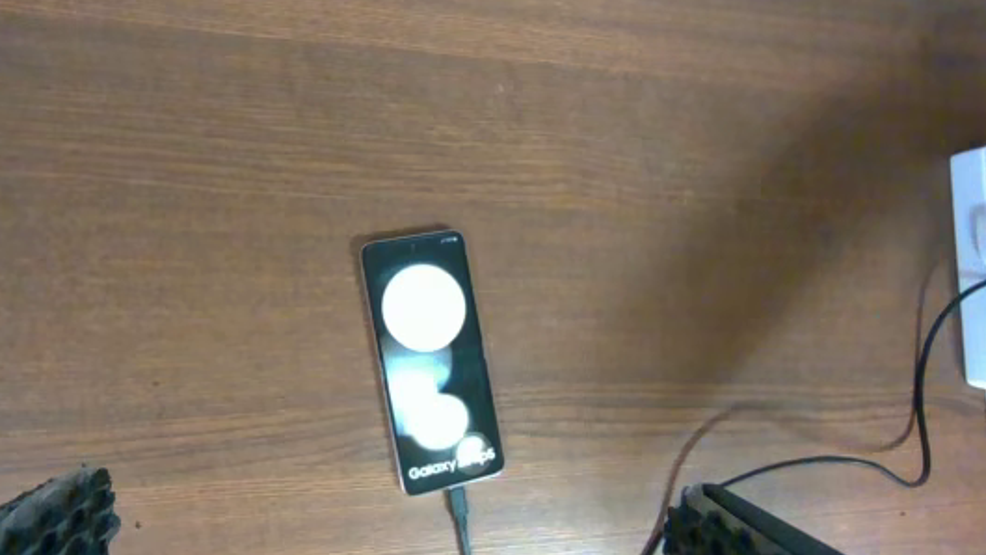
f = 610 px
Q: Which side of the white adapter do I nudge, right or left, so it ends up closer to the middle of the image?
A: Right
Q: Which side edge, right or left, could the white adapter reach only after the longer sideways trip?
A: Left
